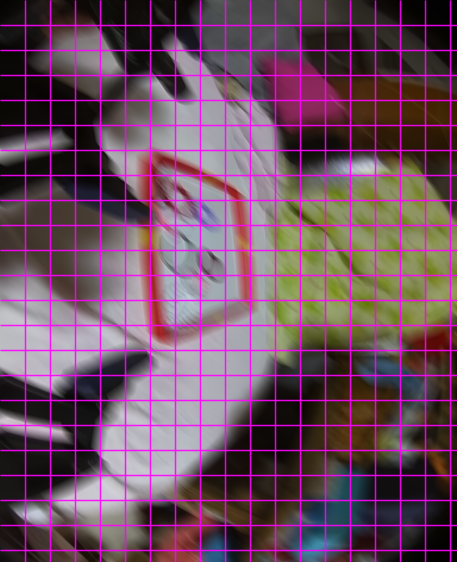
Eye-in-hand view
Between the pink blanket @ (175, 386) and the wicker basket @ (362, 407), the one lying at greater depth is the wicker basket.
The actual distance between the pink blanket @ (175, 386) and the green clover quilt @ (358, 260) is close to 88.2 cm.
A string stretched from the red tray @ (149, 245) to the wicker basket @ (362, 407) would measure 73.9 cm.
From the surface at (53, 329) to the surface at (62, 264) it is 6.9 cm.
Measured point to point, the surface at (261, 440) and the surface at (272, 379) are 43.9 cm apart.
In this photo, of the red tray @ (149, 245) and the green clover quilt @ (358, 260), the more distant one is the green clover quilt.
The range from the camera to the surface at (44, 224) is 17.2 cm.
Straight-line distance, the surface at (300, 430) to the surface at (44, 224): 118.3 cm.
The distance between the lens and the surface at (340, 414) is 50.6 cm.
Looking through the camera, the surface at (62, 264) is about 19.1 cm away.
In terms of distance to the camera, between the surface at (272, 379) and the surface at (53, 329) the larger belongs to the surface at (272, 379).
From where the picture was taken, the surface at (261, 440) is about 68.3 cm away.
